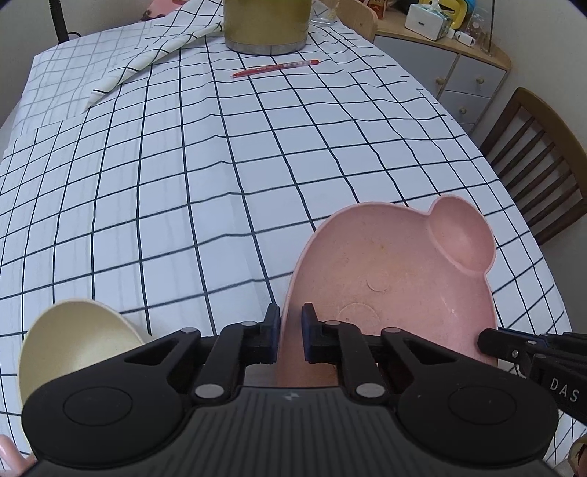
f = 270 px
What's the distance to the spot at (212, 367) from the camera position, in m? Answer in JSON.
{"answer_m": 0.067}
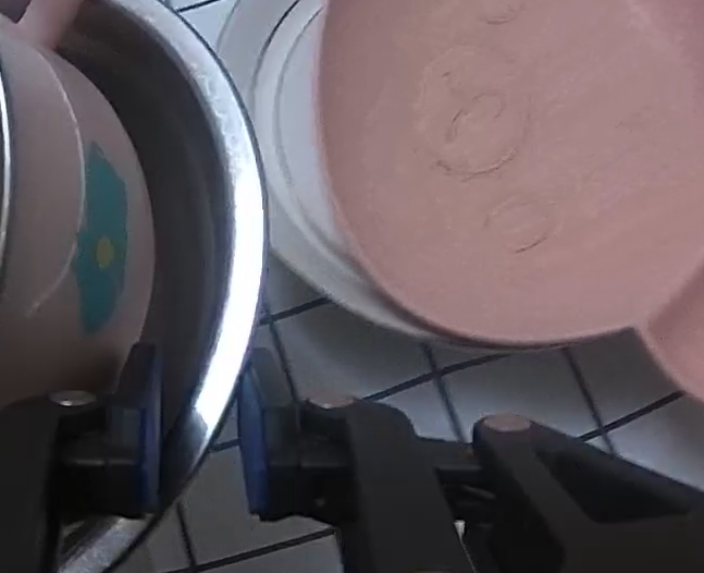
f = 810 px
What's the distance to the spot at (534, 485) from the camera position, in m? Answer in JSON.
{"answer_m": 0.082}
